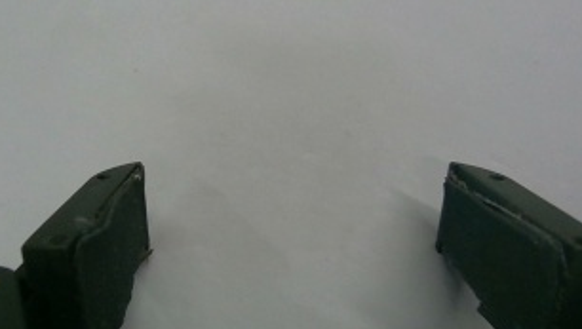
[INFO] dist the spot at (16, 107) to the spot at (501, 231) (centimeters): 15
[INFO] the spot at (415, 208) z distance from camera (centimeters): 14
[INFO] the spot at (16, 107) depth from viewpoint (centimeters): 14
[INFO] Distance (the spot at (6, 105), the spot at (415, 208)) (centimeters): 14
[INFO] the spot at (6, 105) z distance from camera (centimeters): 14
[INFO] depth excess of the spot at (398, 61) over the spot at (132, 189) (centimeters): 7
